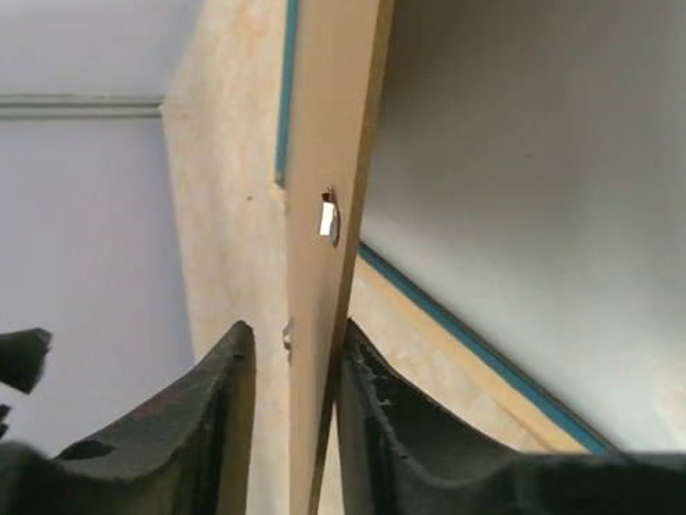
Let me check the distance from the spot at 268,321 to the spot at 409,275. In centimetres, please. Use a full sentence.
Between the spot at 268,321 and the spot at 409,275, the distance is 28.1 cm.

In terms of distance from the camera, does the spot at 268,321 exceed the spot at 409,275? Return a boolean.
true

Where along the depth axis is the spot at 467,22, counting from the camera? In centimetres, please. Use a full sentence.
Judging by eye, the spot at 467,22 is 31.0 cm from the camera.

